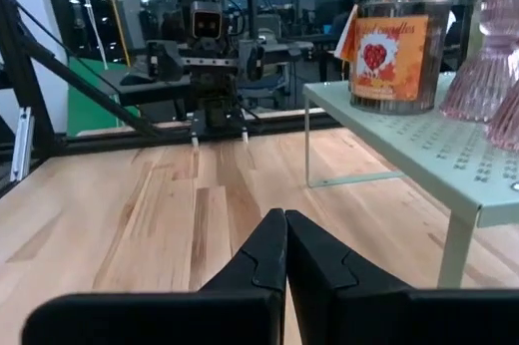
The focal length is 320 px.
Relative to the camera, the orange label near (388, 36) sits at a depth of 0.255 metres.
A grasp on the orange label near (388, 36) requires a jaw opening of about 0.052 metres.
